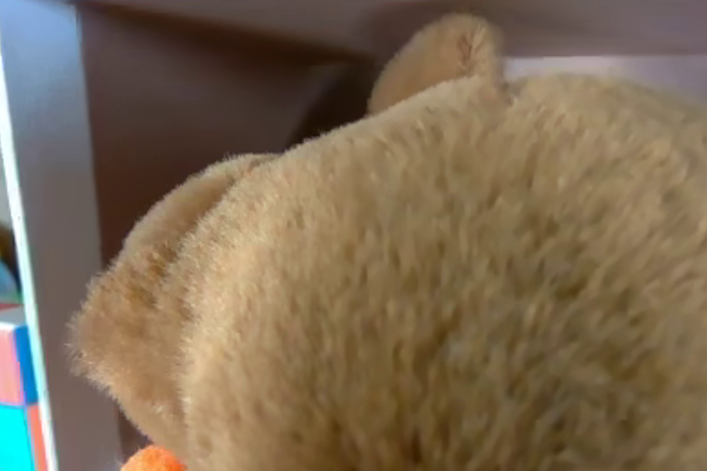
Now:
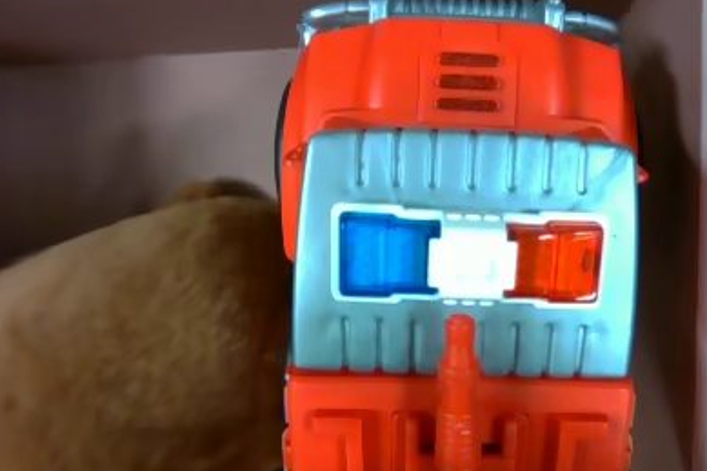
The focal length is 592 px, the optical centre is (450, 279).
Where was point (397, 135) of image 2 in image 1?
out of view
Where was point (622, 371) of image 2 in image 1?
out of view
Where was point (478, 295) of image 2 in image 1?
out of view
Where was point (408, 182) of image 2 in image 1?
out of view
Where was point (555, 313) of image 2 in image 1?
out of view
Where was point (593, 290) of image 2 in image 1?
out of view
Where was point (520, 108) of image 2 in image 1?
out of view
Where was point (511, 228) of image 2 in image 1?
out of view
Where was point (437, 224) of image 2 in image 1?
out of view
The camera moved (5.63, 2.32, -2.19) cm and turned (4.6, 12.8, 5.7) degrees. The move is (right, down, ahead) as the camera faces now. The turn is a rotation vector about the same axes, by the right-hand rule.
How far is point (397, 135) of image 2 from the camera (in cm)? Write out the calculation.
Match in image 1: out of view, so can't triangulate
Depth ≈ 6.9 cm
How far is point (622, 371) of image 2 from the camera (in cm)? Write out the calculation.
Match in image 1: out of view, so can't triangulate
Depth ≈ 7.0 cm
